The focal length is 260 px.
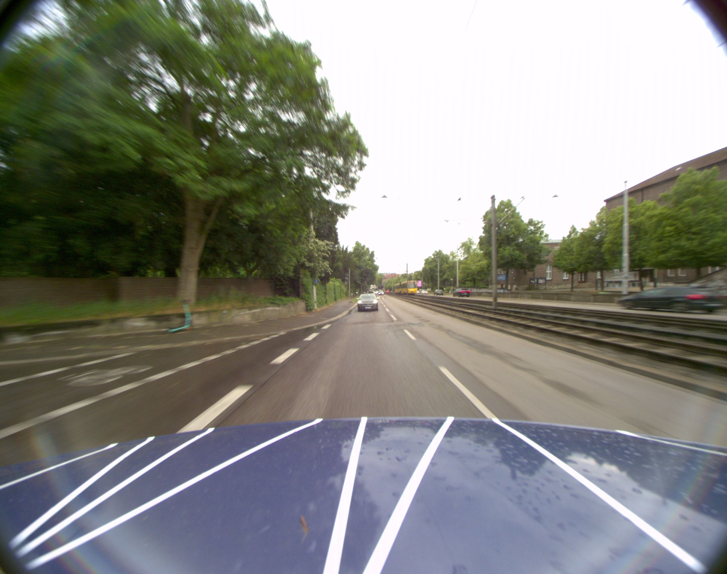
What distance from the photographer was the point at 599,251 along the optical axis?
3194cm

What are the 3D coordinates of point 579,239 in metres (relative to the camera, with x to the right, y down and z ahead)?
(28.61, -6.70, 34.01)

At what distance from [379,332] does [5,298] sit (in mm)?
14333

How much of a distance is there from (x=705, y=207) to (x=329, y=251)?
3362 centimetres

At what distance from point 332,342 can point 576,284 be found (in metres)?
54.6

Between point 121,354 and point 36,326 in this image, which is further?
point 36,326

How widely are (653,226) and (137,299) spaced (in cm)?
4266

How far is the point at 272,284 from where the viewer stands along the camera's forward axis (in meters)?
19.5

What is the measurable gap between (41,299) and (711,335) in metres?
23.1

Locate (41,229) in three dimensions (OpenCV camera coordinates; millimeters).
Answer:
(-11368, -2118, 8978)

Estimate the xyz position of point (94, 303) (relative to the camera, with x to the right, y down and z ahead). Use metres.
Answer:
(-12.51, 0.62, 11.79)

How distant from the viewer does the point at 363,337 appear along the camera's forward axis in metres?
10.0

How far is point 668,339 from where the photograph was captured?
275 inches

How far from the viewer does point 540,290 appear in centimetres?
4627

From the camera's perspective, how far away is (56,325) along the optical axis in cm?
820

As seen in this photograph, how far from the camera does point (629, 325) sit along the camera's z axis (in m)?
9.35

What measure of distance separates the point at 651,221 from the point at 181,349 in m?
38.5

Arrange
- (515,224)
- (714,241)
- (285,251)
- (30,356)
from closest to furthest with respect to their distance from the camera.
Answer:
(30,356)
(285,251)
(714,241)
(515,224)

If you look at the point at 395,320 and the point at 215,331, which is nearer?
the point at 215,331

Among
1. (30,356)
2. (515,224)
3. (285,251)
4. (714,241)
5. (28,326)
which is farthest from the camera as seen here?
(515,224)

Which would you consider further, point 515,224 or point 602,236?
point 515,224

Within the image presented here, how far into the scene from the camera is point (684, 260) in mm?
22531

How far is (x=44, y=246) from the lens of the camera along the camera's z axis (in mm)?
9564
